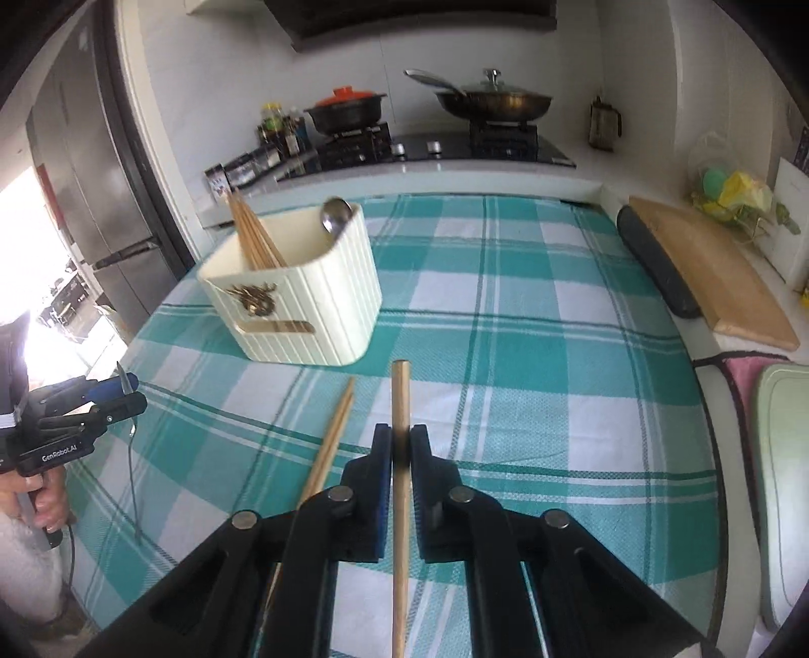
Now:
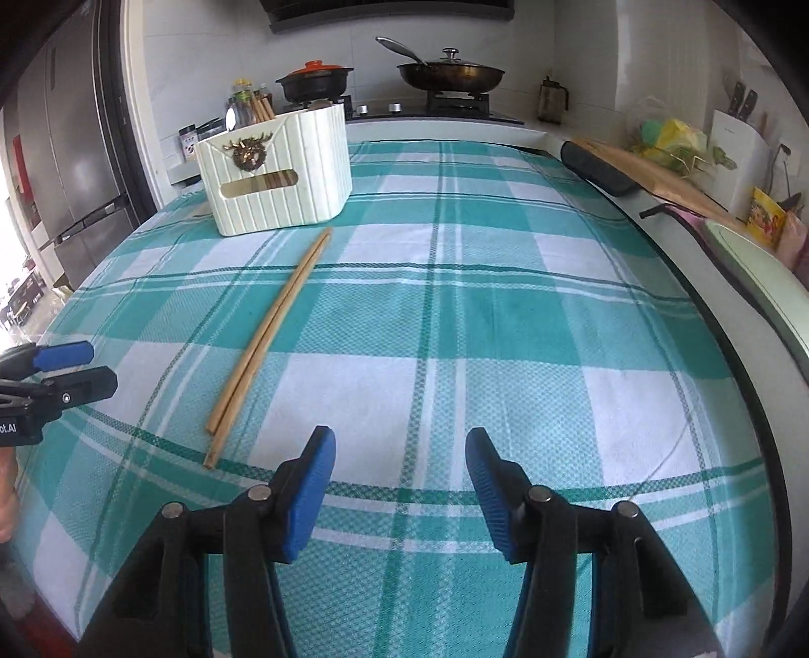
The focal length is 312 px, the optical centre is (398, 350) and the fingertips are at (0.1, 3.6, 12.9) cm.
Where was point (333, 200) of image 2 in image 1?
[356, 344]
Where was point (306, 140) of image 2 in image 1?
[316, 294]
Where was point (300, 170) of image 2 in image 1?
[314, 322]
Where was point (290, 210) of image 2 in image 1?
[312, 353]
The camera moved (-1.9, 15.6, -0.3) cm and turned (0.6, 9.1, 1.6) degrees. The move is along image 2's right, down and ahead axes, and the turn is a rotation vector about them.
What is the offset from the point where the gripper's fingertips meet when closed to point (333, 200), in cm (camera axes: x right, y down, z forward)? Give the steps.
In image 1: (356, 344)
Lens distortion: too large to triangulate
Depth by eye: about 29.5 cm
Right of the camera: about -6.9 cm
Down from the camera: about -15.7 cm
From the fingertips = (right, down, depth) - fingertips = (-6.9, -15.7, 29.5) - (0.1, 3.6, 12.9) = (-7.0, -19.3, 16.6) cm
Between the fingers? no
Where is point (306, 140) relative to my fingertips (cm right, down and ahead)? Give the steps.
In image 1: (316, 294)
Lens distortion: too large to triangulate
Depth by eye: about 23.3 cm
Right of the camera: about -8.6 cm
Down from the camera: about -19.6 cm
From the fingertips = (right, down, depth) - fingertips = (-8.6, -19.6, 23.3) - (0.1, 3.6, 12.9) = (-8.7, -23.2, 10.4) cm
Between the fingers? no
